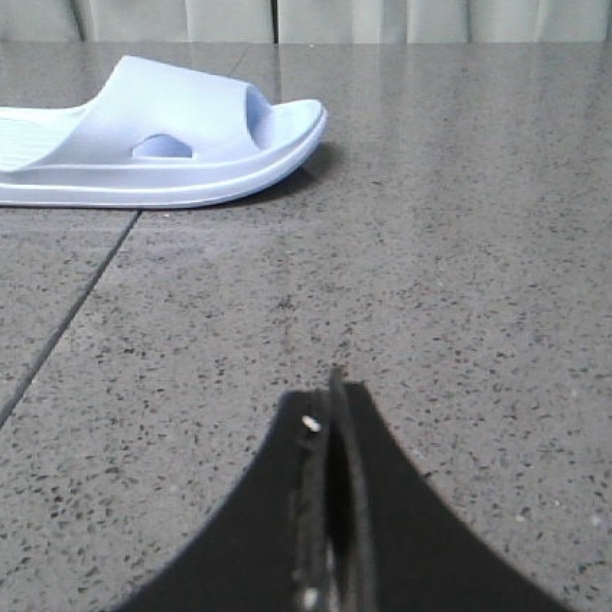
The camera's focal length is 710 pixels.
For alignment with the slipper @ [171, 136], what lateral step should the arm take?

Estimate: 7.9 centimetres to the left.

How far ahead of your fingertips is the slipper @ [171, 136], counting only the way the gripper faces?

Still 26.7 centimetres.

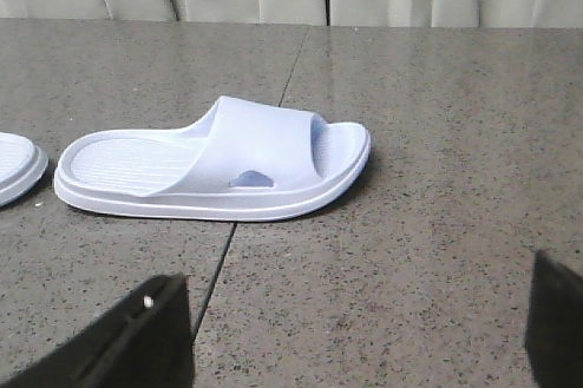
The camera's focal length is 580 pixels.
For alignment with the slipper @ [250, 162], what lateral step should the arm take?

Estimate: 7.3 centimetres to the left.

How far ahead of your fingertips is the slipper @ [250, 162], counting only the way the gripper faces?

Still 28.9 centimetres.

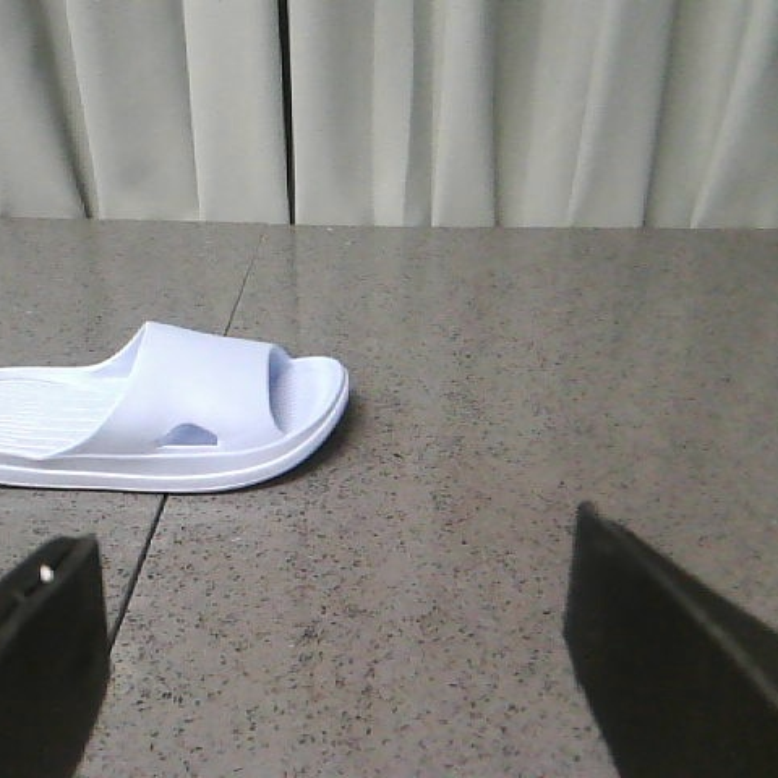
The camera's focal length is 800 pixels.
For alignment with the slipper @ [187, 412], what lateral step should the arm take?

Estimate: 7.4 centimetres to the left.

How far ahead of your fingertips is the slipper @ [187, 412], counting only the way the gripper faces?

Still 28.7 centimetres.

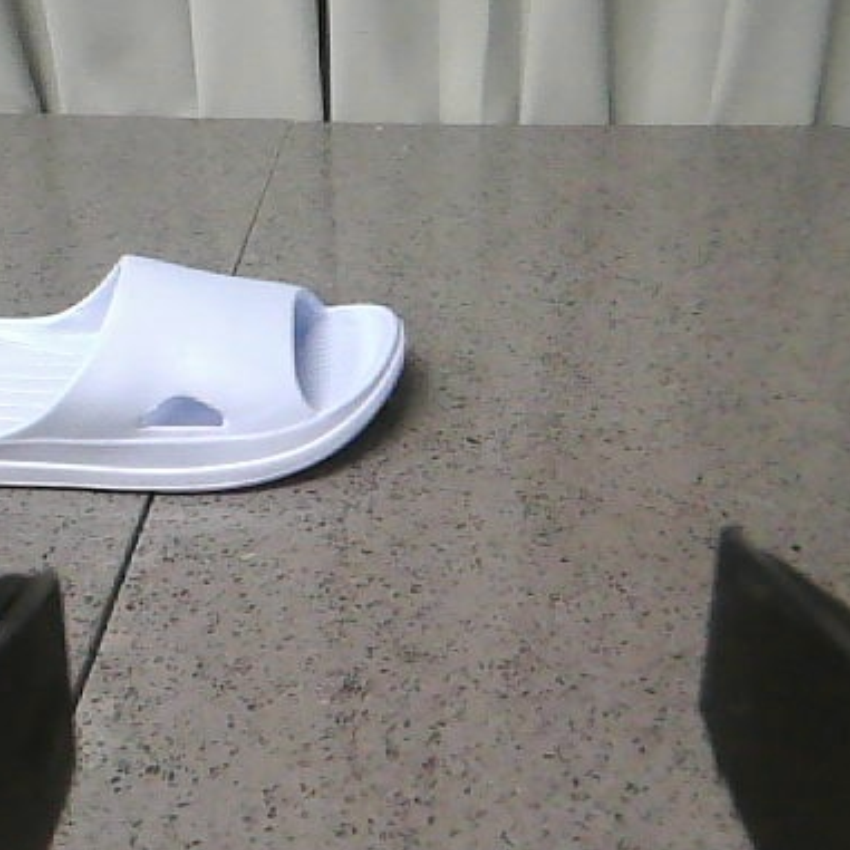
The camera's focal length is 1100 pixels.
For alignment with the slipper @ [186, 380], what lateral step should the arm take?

Estimate: 7.2 centimetres to the left.

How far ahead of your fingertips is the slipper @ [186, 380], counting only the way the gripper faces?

Still 28.8 centimetres.

